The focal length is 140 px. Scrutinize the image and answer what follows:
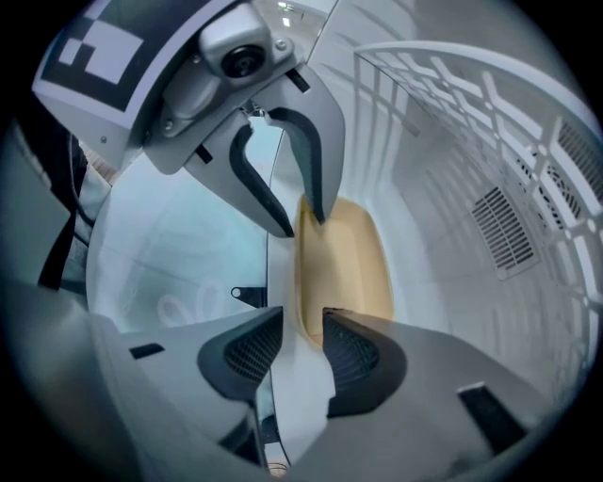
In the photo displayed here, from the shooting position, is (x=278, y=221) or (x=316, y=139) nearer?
(x=316, y=139)

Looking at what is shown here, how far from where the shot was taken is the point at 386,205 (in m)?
0.242

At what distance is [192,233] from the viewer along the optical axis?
192mm

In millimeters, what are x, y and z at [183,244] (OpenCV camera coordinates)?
(-184, 8, 181)

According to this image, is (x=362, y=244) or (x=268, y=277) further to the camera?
(x=362, y=244)

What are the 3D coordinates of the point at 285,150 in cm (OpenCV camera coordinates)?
(-2.5, -13.3, 19.2)

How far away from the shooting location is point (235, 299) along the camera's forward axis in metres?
0.176

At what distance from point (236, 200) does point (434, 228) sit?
0.255 metres

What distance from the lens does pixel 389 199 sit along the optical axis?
0.237m

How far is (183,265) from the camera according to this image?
0.558ft

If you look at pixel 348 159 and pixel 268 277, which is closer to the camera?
pixel 268 277

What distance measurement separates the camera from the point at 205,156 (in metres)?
0.084

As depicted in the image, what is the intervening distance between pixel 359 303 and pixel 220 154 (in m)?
0.211

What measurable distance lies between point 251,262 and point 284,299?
82mm

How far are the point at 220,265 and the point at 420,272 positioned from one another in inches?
11.92

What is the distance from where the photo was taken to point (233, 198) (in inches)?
4.18

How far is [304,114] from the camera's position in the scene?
0.082m

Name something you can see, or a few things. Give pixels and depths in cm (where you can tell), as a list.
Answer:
- white wire shelf [490, 123]
- shallow tan container [344, 265]: 18.4 cm
